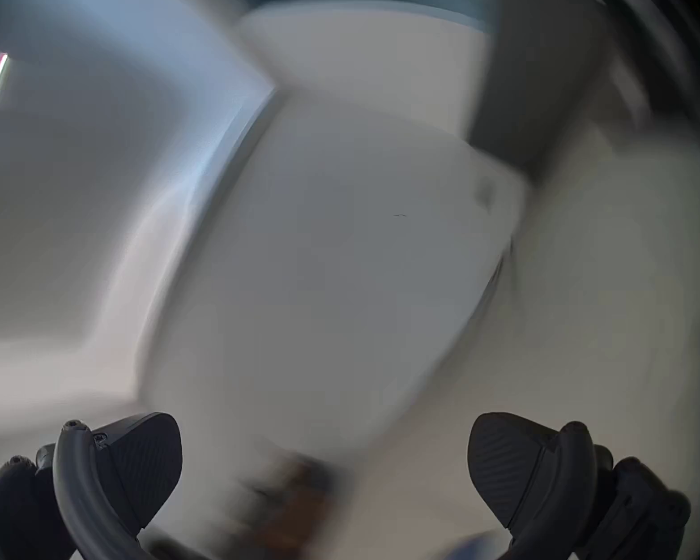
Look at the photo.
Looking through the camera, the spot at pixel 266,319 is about 1.55 m away.
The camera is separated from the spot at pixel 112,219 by 1.26 m.
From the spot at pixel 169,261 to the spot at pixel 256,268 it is 0.73 m.
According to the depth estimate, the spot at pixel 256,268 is 1.59 m from the camera.
